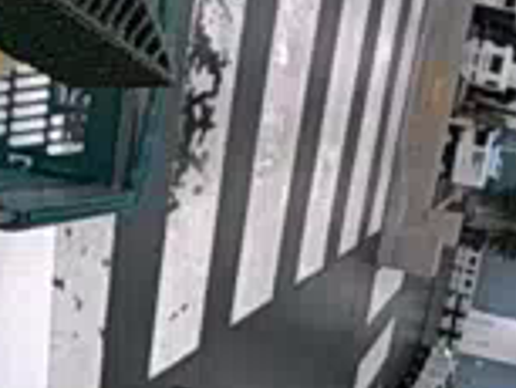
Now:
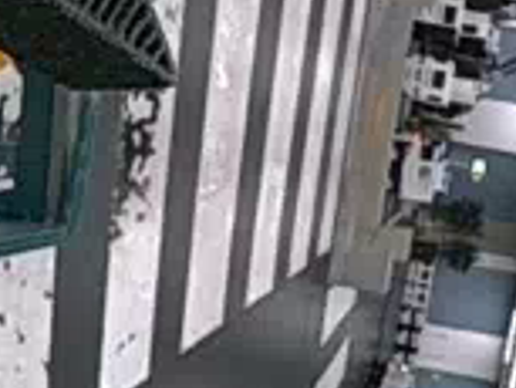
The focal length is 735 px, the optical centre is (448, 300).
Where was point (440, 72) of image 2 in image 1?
[498, 57]
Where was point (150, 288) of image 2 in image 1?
[203, 261]
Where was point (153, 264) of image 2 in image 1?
[208, 237]
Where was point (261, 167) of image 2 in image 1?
[317, 145]
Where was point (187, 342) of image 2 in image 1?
[237, 315]
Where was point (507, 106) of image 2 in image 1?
out of view
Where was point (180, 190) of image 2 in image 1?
[237, 166]
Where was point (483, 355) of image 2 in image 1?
out of view
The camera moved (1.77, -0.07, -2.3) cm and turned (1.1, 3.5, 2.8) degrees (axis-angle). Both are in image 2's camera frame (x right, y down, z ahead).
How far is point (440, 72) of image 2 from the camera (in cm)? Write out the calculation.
Match in image 1: (498, 57)
Lens distortion: small
Corrected for the turn = (498, 57) rotated by (-1.1, -3.5, -2.8) degrees = (441, 72)
Disparity in x = 441 - 440 = 1 px, too small to triangulate
Depth ≈ 888.0 cm
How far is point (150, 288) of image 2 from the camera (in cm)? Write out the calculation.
Match in image 1: (203, 261)
Lens distortion: small
Corrected for the turn = (203, 261) rotated by (-1.1, -3.5, -2.8) degrees = (151, 288)
Disparity in x = 151 - 150 = 1 px, too small to triangulate
Depth ≈ 284.0 cm
